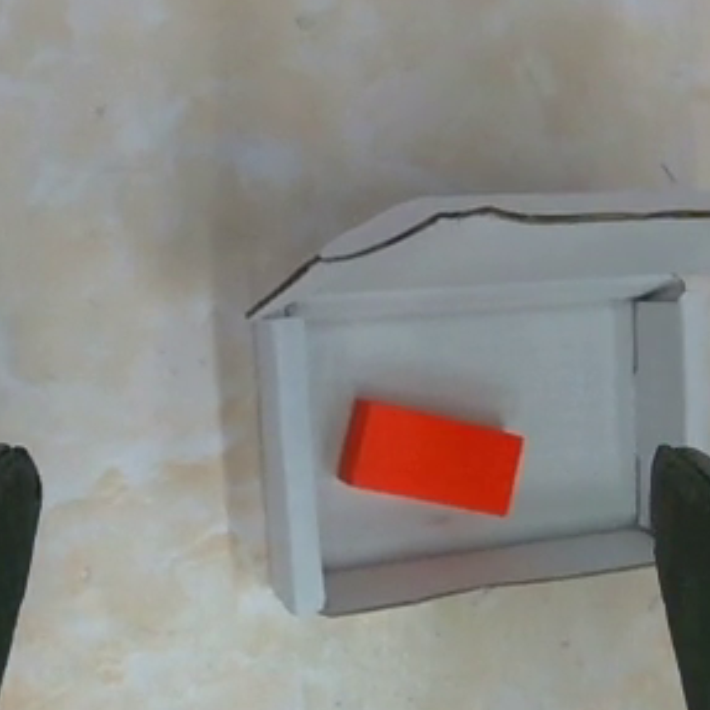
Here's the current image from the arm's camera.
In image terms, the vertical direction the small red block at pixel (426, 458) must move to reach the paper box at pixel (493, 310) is up.
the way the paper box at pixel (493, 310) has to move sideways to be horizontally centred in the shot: left.
